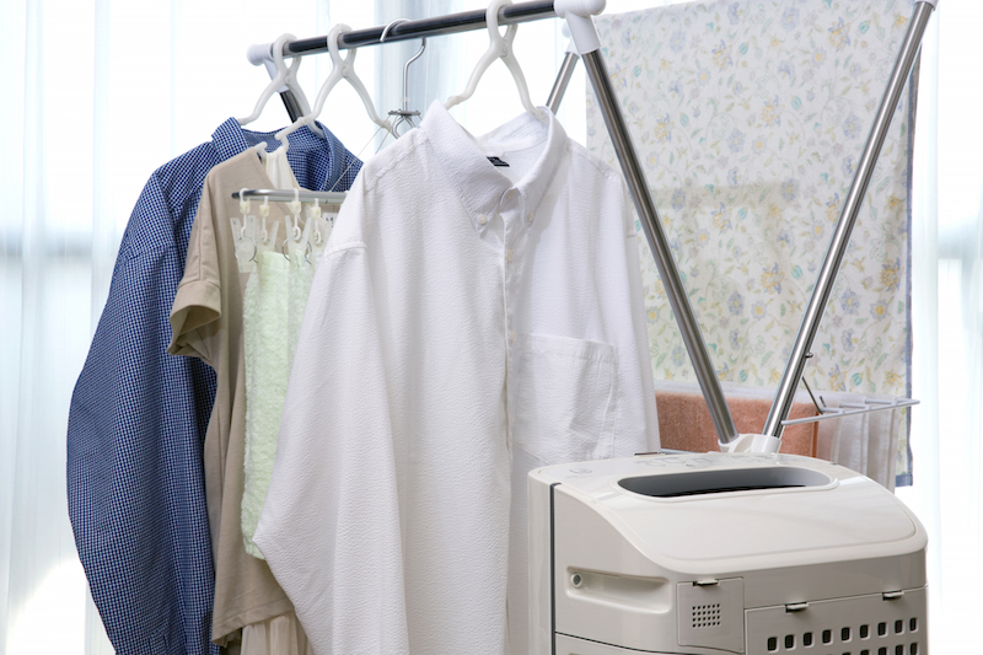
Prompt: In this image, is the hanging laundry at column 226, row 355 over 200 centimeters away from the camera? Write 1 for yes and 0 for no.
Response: 0

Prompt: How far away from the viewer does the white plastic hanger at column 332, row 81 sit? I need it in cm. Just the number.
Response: 161

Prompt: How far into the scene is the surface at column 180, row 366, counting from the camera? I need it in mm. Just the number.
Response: 1513

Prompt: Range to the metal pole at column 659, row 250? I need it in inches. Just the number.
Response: 57

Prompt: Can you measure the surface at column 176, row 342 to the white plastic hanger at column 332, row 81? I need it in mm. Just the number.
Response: 410

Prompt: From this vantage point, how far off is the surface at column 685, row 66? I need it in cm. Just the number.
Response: 181

